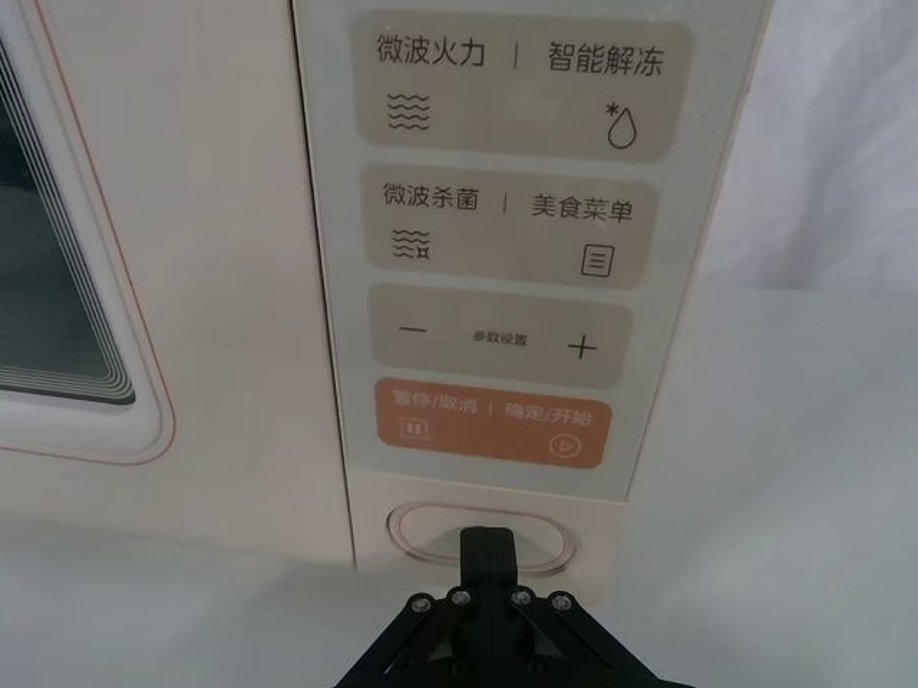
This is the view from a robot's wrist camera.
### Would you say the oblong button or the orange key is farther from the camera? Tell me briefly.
My answer is the oblong button.

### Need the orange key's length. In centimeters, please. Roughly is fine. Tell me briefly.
Estimated 6 cm.

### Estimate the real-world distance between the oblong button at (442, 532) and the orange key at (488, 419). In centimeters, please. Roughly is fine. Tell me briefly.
Straight line: 5 cm.

